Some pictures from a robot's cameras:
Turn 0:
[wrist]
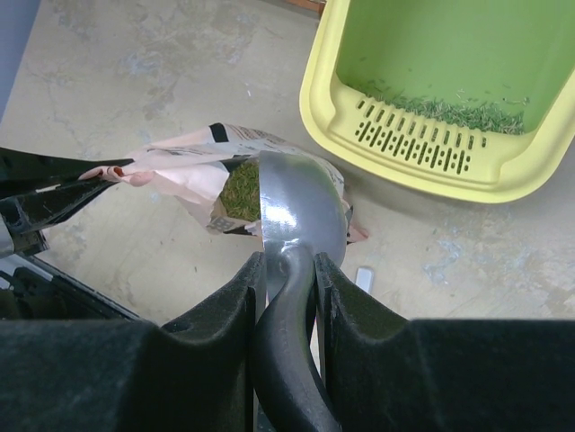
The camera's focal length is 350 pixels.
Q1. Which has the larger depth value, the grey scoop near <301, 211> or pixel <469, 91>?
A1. Pixel <469, 91>

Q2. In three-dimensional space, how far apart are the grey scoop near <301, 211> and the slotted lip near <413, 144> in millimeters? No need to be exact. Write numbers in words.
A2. Two hundred sixty-five millimetres

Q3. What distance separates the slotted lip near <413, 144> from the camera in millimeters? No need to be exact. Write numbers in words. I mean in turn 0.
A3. Three hundred seventy-four millimetres

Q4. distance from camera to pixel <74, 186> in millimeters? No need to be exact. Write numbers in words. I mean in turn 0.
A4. Two hundred fifty-six millimetres

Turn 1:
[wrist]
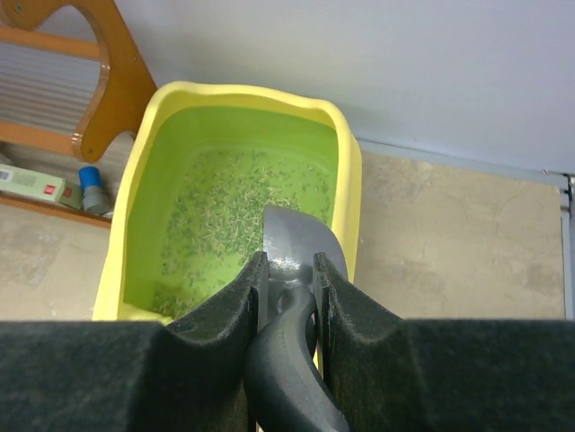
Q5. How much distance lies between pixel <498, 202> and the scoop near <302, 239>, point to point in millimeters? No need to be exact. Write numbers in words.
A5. Four hundred eighty-one millimetres

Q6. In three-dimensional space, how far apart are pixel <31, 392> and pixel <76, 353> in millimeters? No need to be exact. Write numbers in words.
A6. Four millimetres

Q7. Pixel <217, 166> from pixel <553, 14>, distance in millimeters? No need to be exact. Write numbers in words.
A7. Four hundred twenty-eight millimetres

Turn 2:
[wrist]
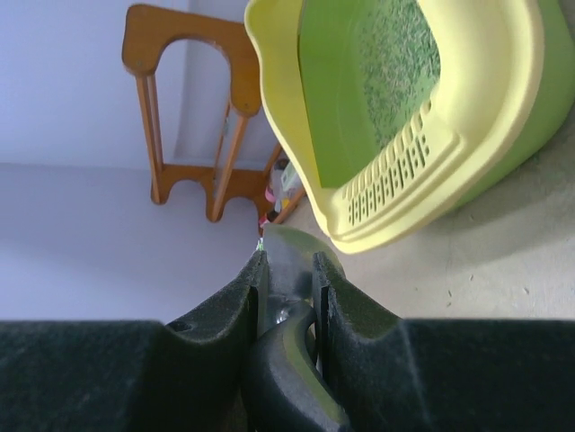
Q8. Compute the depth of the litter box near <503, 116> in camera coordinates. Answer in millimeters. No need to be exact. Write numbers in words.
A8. One hundred eighty-one millimetres

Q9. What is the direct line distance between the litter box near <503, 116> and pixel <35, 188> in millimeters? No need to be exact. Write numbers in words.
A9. Nine hundred eighty-five millimetres

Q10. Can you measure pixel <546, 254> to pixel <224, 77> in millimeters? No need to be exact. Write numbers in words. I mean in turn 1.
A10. Five hundred thirty-one millimetres

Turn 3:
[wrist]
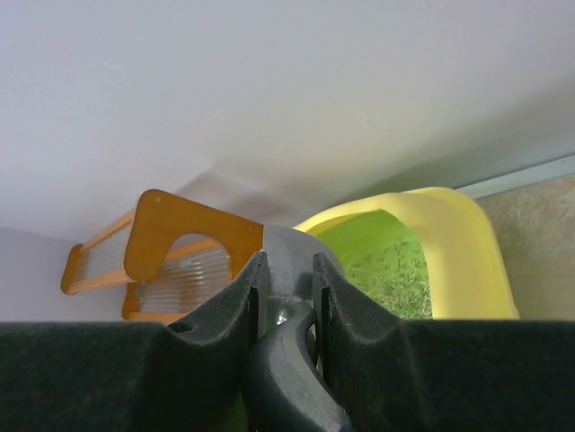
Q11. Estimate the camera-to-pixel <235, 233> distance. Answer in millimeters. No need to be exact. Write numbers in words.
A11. Four hundred seventy-seven millimetres

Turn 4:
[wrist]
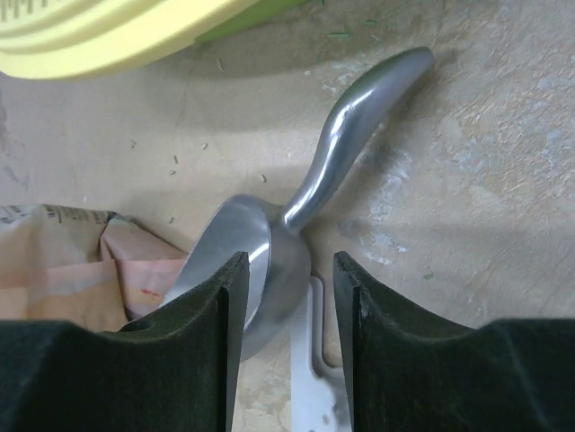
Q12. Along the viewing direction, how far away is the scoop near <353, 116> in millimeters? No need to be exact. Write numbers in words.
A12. One hundred thirty-seven millimetres

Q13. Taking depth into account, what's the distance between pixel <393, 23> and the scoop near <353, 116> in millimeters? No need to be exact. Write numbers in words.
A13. Fifty-five millimetres

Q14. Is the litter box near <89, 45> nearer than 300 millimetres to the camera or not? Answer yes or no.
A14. Yes

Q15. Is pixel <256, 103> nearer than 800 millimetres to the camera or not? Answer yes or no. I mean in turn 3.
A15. Yes

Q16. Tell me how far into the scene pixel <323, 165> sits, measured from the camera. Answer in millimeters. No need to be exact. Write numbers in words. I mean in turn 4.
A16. One hundred forty-eight millimetres

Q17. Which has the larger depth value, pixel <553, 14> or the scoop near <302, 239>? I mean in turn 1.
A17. Pixel <553, 14>

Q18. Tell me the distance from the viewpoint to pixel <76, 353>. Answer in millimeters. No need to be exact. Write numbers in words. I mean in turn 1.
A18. Thirty-three millimetres

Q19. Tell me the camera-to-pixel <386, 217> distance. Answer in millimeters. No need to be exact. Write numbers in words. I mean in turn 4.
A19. One hundred seventy-five millimetres

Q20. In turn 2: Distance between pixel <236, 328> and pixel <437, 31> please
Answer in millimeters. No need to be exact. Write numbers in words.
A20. Two hundred millimetres

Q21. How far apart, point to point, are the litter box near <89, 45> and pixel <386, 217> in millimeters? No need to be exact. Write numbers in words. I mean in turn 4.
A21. One hundred fifty-two millimetres

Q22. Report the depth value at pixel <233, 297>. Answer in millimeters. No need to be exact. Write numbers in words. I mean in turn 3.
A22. Ninety-four millimetres

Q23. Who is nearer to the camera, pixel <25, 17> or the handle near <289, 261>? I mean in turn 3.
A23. The handle near <289, 261>

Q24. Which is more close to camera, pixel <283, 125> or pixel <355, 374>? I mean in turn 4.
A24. Pixel <355, 374>

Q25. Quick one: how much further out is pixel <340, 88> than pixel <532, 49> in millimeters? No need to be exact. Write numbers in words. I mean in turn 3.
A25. Fifty-four millimetres

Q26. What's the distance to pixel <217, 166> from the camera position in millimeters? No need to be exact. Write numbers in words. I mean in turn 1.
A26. Five hundred thirty-five millimetres

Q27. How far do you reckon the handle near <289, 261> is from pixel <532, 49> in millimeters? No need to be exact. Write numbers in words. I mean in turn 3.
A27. Two hundred forty-two millimetres

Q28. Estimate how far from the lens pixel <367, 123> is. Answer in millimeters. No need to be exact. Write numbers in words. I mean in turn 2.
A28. Four hundred sixty-two millimetres

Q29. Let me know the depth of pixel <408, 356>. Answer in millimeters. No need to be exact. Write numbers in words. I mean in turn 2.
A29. Thirty-eight millimetres

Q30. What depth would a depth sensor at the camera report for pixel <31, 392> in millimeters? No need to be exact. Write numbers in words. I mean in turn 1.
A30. Thirty-one millimetres

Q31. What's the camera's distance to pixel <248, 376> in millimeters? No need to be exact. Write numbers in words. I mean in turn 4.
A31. Two hundred fifty-one millimetres

